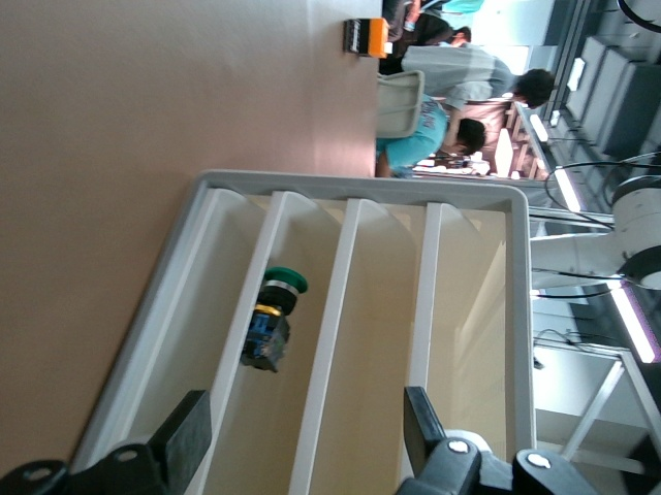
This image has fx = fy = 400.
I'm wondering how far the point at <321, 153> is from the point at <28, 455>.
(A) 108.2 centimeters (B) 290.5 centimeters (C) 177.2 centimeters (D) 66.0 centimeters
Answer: (D) 66.0 centimeters
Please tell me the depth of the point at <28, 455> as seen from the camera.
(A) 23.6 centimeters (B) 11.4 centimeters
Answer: (A) 23.6 centimeters
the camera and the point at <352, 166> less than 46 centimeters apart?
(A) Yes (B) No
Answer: (B) No
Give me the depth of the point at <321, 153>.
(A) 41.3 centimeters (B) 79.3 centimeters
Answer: (B) 79.3 centimeters
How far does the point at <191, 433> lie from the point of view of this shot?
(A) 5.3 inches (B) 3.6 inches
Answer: (A) 5.3 inches
